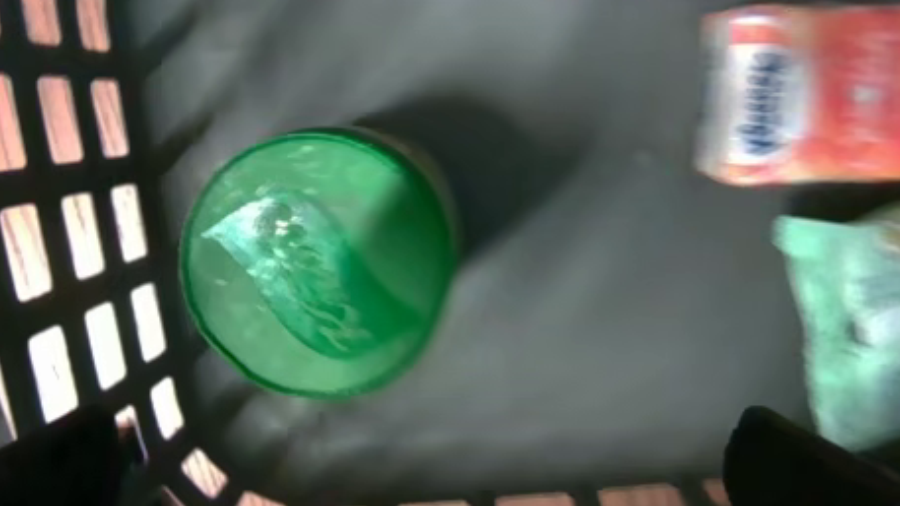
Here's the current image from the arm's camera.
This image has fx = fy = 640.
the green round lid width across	2.5 inches
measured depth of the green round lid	5.9 inches
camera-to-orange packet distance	7.4 inches
